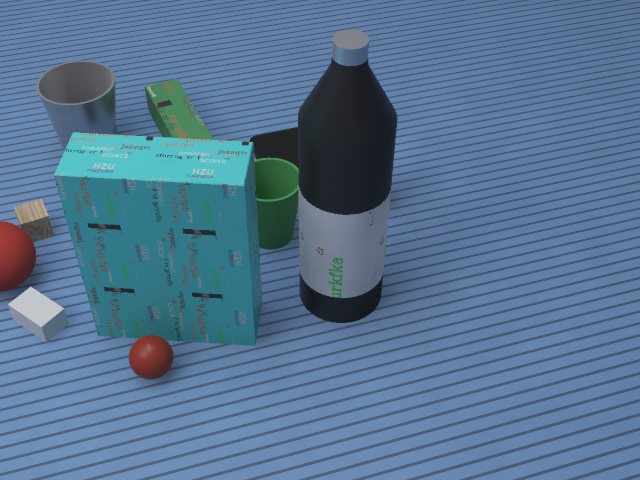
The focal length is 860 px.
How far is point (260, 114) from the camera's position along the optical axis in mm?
1140

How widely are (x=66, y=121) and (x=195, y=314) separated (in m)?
0.323

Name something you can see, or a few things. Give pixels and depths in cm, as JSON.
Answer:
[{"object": "bottle", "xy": [344, 185], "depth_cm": 75.5}, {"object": "cup", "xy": [79, 89], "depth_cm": 106.9}]

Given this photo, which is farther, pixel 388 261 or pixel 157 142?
pixel 388 261

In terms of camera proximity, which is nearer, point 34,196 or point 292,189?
point 292,189

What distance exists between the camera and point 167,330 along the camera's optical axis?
859 mm

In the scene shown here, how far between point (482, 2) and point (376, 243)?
2.225ft

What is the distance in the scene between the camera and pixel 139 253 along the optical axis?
782 millimetres

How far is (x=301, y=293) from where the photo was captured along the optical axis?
90.2cm

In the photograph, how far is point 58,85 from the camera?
1051 mm

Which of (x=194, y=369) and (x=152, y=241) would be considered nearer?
(x=152, y=241)

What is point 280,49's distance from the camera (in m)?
1.251

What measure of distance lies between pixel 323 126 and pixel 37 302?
14.29 inches

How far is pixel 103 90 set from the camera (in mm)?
1064

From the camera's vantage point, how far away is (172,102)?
1.089m

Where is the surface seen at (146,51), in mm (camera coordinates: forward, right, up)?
(1243, -252, 273)

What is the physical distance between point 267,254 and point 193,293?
159 millimetres

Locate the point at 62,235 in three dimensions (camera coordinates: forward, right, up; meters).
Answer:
(0.976, -0.293, 0.005)
